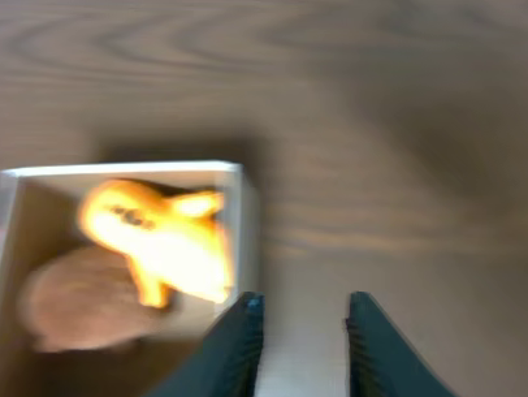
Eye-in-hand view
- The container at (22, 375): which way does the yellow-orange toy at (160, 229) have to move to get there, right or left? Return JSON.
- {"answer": "left"}
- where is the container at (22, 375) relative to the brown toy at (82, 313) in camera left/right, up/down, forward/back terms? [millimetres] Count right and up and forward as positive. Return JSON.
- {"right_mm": -59, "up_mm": -58, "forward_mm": 18}
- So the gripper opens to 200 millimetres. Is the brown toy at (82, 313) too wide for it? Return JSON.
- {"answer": false}
